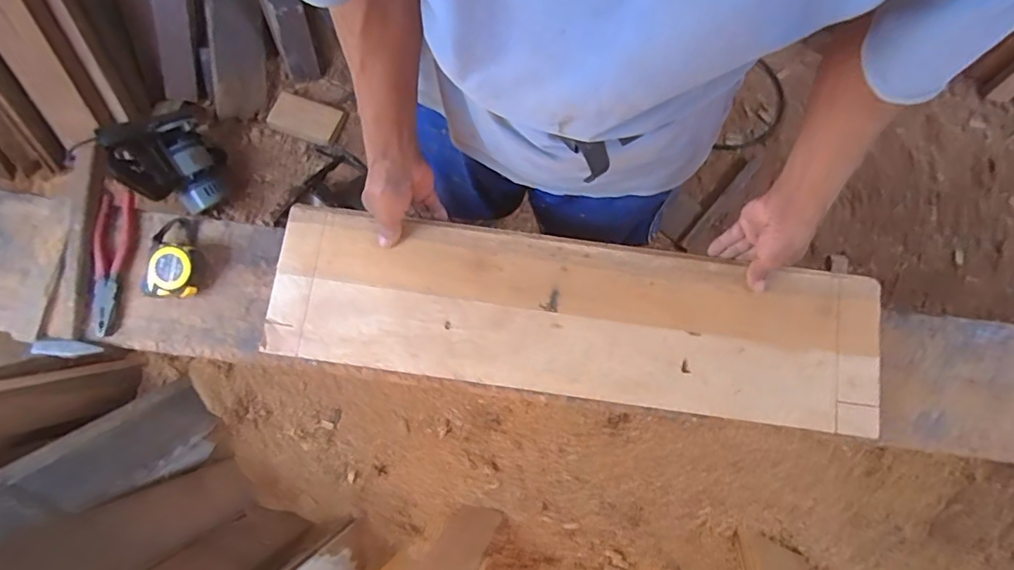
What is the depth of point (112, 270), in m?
0.709
